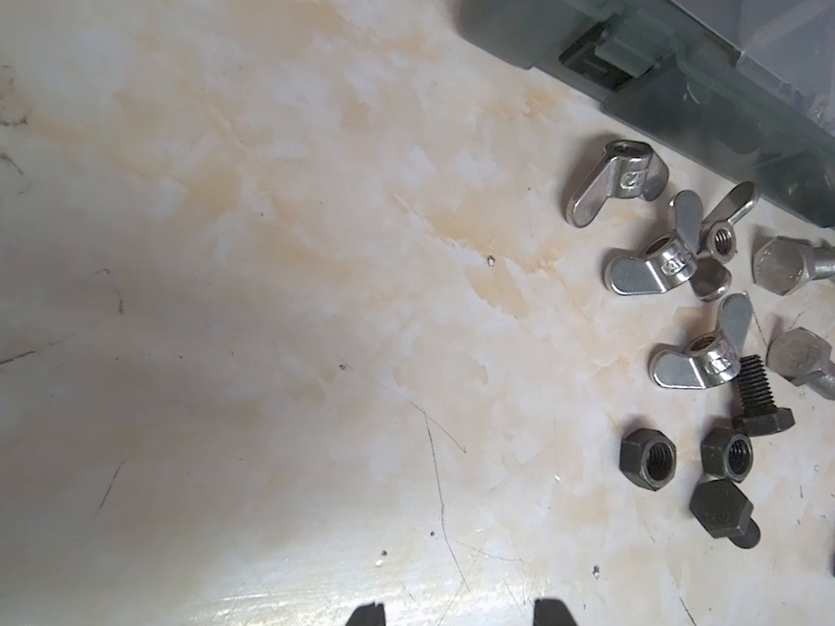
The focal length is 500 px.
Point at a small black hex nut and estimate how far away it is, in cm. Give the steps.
Location: (649, 452)
Opposite edges: (643, 487), (652, 429)
Apparent span = √((652 − 643)² + (487 − 429)²) = 59 px
Actual span ≈ 2.2 cm
Depth = focal length × actual span ÷ apparent span = 500 × 2.2 ÷ 59 = 18.6 cm
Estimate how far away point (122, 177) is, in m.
0.135
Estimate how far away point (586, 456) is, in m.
0.200
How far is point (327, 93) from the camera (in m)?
0.158
